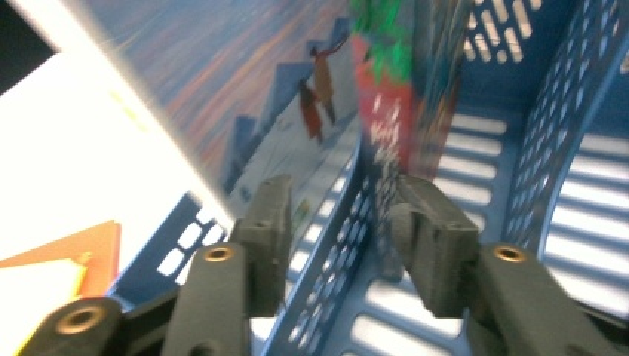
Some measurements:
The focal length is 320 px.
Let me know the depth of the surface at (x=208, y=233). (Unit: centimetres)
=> 19.9 cm.
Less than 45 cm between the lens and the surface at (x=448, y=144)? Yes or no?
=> Yes.
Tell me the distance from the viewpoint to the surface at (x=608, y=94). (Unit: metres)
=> It's 0.226 m away.
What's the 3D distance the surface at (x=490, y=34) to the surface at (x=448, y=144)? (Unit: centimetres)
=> ~8.5 cm
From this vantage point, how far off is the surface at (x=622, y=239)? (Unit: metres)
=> Somewhere near 0.198 m.
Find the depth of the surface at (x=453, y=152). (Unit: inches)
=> Depth: 10.3 in.
